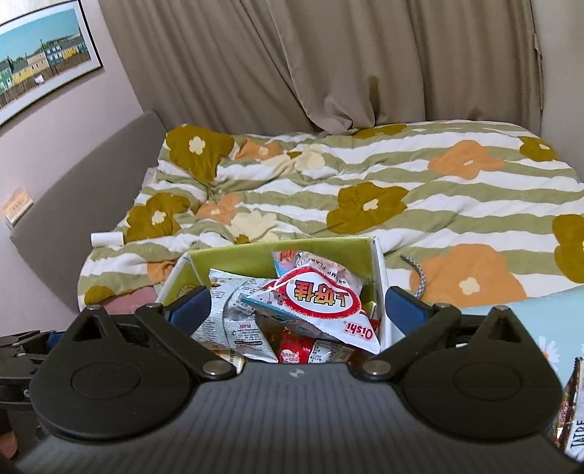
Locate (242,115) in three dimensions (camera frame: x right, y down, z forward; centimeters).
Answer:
(-27.9, -59.3, 134.3)

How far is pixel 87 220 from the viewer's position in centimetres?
90.0

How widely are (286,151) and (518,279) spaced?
949 millimetres

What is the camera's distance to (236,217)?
2.885 feet

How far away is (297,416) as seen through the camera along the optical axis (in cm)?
4.3

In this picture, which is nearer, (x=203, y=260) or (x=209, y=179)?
(x=203, y=260)

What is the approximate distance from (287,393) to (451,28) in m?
1.34

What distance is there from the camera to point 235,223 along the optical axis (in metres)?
0.85

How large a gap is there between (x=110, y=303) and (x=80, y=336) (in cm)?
82.8

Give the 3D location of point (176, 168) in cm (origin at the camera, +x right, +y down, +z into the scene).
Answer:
(-51.7, -25.0, 108.5)

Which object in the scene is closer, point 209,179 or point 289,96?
point 209,179

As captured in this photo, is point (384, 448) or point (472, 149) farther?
point (472, 149)

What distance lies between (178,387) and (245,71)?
137.5cm

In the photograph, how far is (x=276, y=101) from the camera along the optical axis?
4.113 feet

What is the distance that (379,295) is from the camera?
0.772ft

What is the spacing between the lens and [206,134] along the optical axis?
3.446 ft

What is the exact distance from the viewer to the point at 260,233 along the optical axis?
78.9 cm
